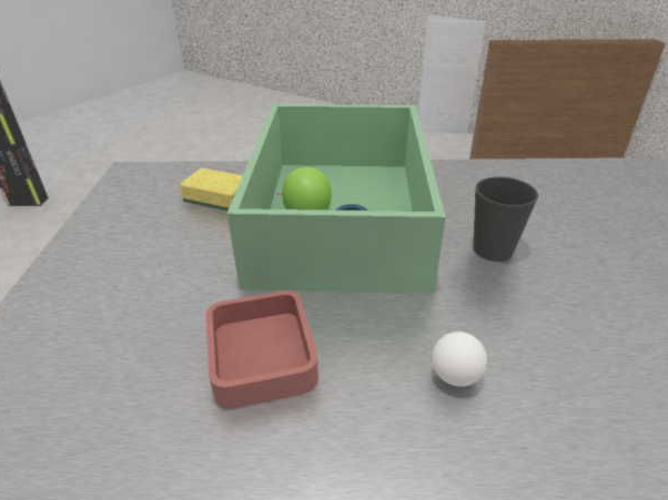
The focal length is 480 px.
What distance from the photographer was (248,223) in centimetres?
58.8

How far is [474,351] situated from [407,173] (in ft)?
1.519

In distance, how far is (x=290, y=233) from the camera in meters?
0.594

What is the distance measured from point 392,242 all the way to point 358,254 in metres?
0.045

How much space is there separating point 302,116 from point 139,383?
551mm

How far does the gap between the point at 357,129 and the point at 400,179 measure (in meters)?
0.121

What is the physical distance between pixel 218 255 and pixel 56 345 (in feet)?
0.769

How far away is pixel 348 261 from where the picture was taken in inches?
24.22

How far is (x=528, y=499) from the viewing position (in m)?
0.420

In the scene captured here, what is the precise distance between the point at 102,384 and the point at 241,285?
0.200m

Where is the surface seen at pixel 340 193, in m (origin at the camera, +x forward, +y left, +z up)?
(0.855, -0.011, 0.100)

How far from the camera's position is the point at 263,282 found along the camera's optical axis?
0.642 metres

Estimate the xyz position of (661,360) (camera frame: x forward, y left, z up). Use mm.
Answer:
(544, -373, -126)

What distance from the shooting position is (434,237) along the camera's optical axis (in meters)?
0.589

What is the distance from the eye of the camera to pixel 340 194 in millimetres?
852

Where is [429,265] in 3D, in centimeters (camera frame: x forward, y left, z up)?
(61.4, -12.2, -1.9)

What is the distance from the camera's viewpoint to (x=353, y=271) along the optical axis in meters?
0.624

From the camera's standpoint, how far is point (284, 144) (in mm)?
922
